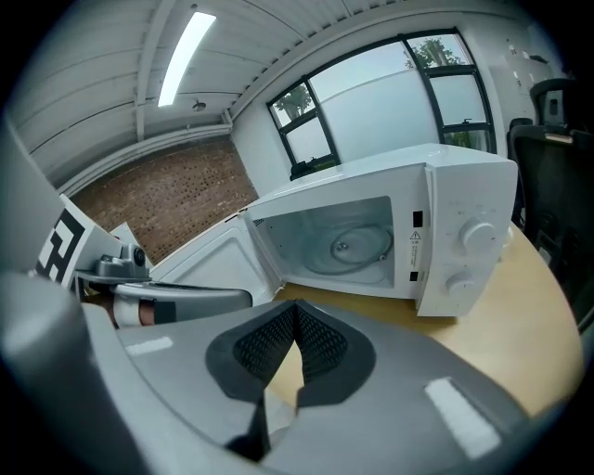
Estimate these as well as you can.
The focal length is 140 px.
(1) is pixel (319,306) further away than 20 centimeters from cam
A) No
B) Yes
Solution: A) No
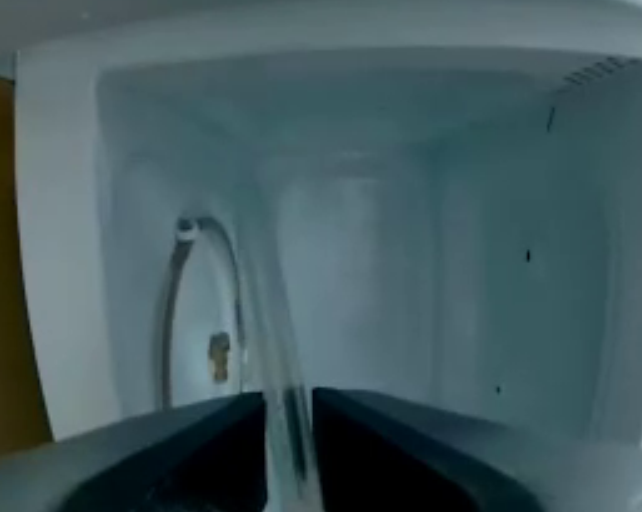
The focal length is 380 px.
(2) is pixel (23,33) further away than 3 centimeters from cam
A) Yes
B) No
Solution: A) Yes
